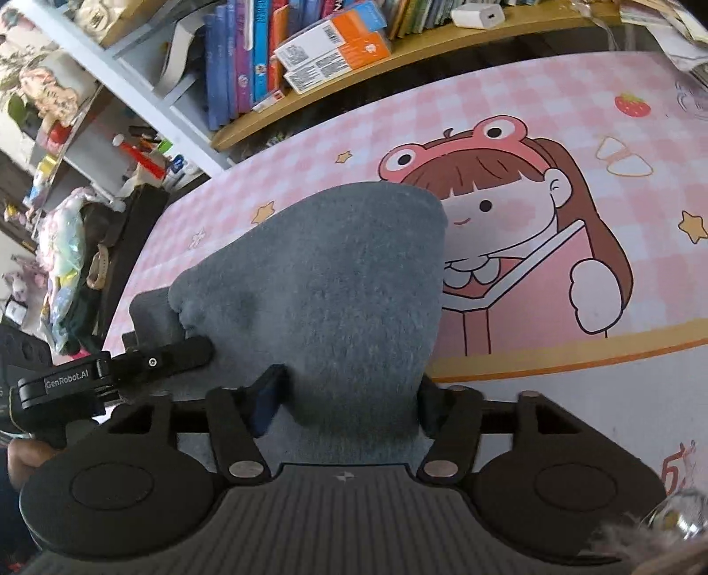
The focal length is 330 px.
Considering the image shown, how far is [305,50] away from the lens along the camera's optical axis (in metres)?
0.34

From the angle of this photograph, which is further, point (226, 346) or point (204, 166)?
point (204, 166)

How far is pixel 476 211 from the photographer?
21.2cm

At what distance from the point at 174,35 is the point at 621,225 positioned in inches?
21.97

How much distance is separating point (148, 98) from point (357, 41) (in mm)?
326

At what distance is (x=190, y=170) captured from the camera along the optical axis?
59.5 centimetres

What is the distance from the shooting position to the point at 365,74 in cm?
35.3

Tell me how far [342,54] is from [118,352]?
543mm

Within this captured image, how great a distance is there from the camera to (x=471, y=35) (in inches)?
10.64

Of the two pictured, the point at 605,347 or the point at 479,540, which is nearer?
the point at 479,540

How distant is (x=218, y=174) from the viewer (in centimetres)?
52.1

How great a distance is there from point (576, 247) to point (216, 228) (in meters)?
0.41

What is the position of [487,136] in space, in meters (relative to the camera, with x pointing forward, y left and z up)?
(0.238, -0.124, 0.134)

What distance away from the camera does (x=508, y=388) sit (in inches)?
5.91

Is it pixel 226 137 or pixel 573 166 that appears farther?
pixel 226 137

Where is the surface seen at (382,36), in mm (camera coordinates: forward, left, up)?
(314, -49, 317)

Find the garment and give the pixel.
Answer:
[336, 274]

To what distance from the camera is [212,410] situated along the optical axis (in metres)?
0.08
